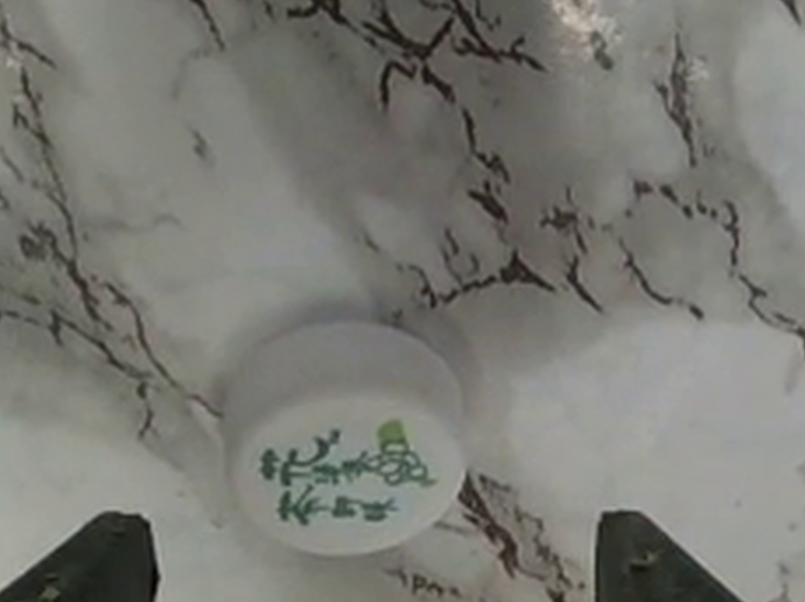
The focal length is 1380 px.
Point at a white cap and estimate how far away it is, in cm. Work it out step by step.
Location: (348, 439)
Edge pixels: (227, 449), (460, 424)
Size in pixels = √((460 - 227)² + (449 - 424)²) = 234 px
Physical size ≈ 2.8 cm
Depth = focal length × physical size / size in pixels = 1380 × 2.8 / 234 = 16.5 cm
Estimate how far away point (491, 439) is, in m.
0.181
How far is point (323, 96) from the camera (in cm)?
14.6
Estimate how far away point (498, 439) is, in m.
0.181
